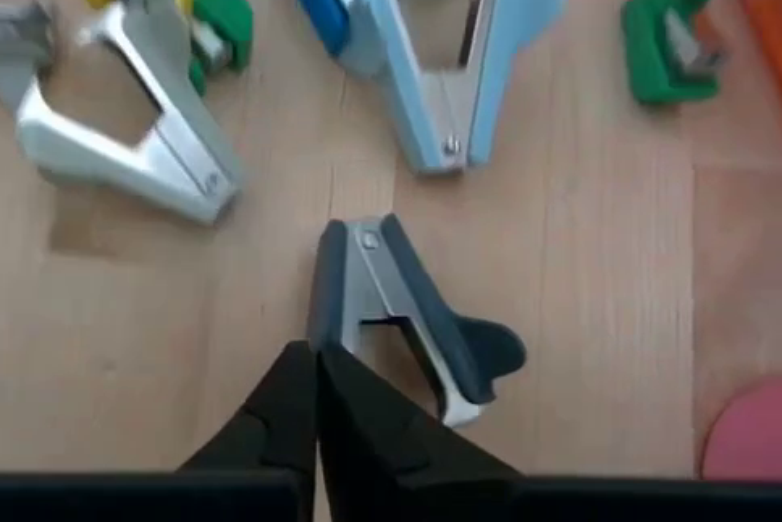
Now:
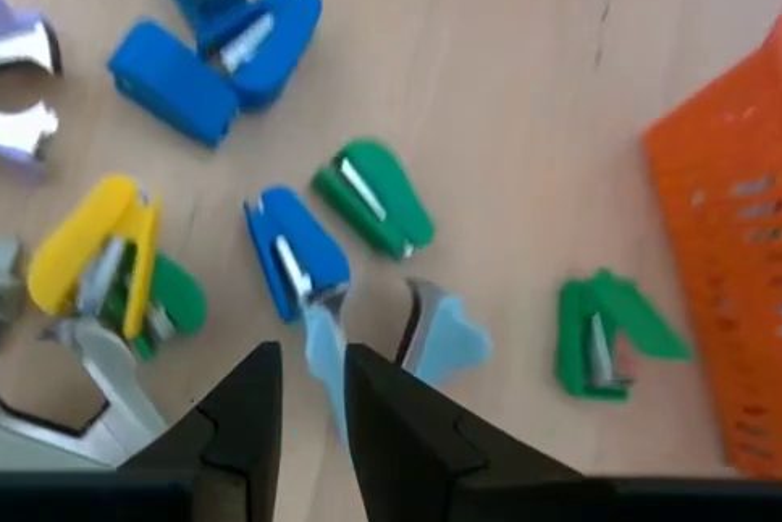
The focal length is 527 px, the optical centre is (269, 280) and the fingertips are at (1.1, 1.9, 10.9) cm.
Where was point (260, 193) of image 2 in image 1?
out of view
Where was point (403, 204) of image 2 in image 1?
out of view
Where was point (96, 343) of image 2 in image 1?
[143, 25]
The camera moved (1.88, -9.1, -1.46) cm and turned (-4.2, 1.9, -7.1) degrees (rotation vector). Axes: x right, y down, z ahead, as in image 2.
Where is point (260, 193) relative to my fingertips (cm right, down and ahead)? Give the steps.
Same point in image 1: out of view, so can't triangulate
Estimated depth ~ 16.1 cm
Right of the camera = (x - centre x) * depth / focal length = (260 - 269) * 16.1 / 527 = -0.3 cm
Down from the camera = (y - centre y) * depth / focal length = (193 - 280) * 16.1 / 527 = -2.7 cm
Offset = (right, down, depth) - fingertips = (-0.3, -2.7, 16.1) - (1.1, 1.9, 10.9) = (-1.4, -4.6, 5.2) cm
Is that point where the fingertips would close? no
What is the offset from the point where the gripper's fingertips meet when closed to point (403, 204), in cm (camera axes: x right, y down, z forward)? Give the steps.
Same point in image 1: out of view, so can't triangulate
Estimated depth ~ 16.5 cm
Right of the camera = (x - centre x) * depth / focal length = (403 - 269) * 16.5 / 527 = 4.2 cm
Down from the camera = (y - centre y) * depth / focal length = (204 - 280) * 16.5 / 527 = -2.4 cm
Offset = (right, down, depth) - fingertips = (4.2, -2.4, 16.5) - (1.1, 1.9, 10.9) = (3.1, -4.3, 5.6) cm
Is that point where the fingertips would close? no
